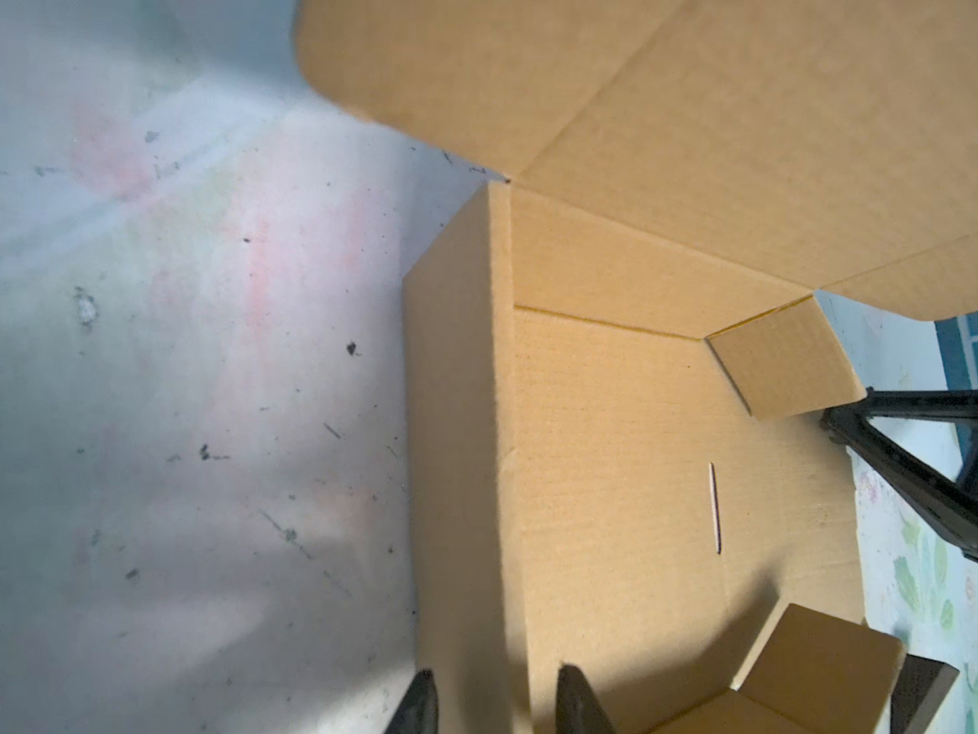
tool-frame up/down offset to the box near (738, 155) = Up by 9.2 centimetres
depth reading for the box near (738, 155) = 7.4 centimetres
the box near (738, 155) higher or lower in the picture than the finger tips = Higher
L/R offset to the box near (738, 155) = Right by 4.0 centimetres
